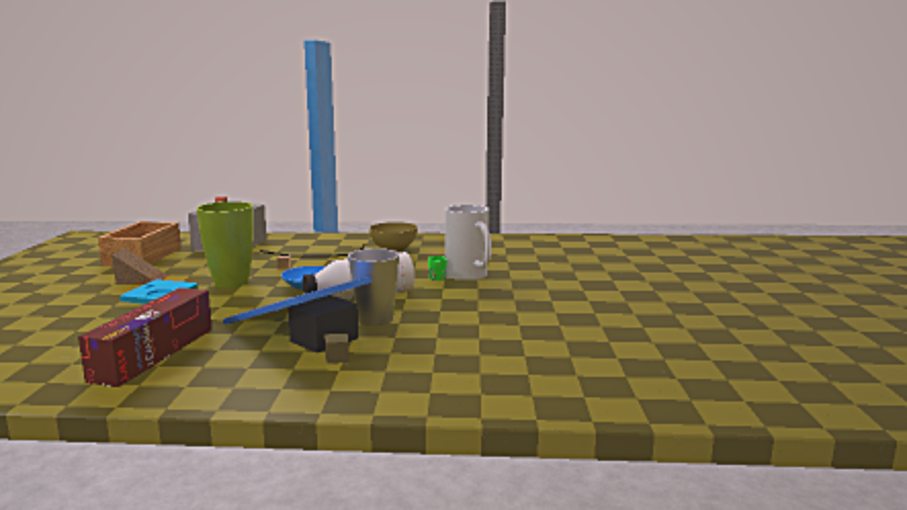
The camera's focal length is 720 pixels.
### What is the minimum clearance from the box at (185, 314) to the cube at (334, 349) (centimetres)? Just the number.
17.7

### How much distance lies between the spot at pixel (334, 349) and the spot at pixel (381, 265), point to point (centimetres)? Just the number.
14.3

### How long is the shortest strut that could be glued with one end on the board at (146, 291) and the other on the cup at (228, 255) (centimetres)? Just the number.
2.5

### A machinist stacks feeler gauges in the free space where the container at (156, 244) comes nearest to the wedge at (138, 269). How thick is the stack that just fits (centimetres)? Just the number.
5.1

